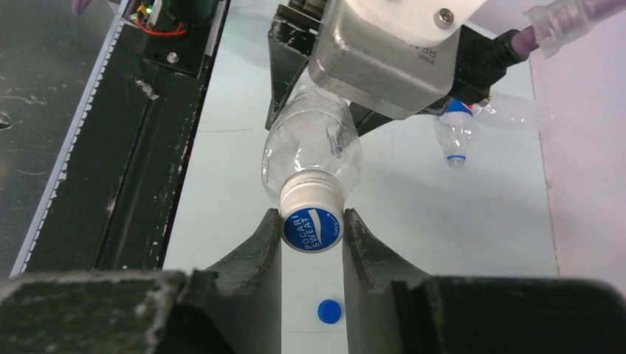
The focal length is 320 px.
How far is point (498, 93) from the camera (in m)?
0.699
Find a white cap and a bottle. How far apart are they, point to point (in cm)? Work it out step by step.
White cap: at (311, 193), depth ≈ 13.5 cm
Bottle: at (311, 164), depth ≈ 16.2 cm
Offset in the image plane ≈ 1.4 cm
Depth offset = 16.2 − 13.5 = 2.7 cm
Distance = √(offset in the image plane² + depth offset²) = √(1.4² + 2.7²) = 3.0 cm
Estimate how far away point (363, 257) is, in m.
0.088
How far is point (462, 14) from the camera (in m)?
0.095
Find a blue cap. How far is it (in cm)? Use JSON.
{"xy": [329, 309], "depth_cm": 42.1}
